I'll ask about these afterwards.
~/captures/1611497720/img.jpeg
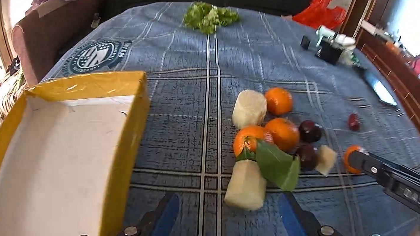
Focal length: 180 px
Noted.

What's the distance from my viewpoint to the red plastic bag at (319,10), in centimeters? 78.5
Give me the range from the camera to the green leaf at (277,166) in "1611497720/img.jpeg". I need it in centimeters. 14.0
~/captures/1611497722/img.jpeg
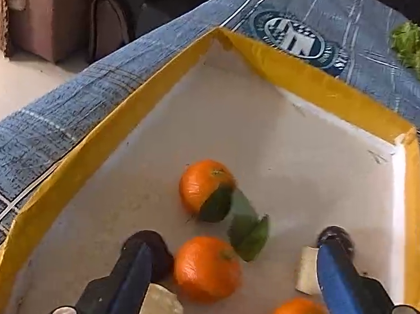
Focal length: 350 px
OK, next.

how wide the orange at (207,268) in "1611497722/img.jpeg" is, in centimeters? 3.6
